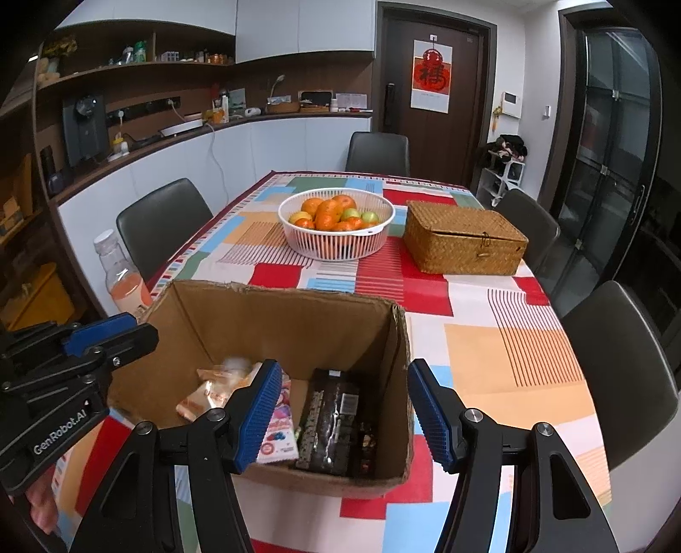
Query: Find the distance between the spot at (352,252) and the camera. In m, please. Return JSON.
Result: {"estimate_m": 0.501}
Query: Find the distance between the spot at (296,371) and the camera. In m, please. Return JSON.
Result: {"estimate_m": 0.297}
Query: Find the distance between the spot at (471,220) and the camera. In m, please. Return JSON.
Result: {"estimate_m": 0.489}
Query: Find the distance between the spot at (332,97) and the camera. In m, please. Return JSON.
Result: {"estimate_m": 1.596}
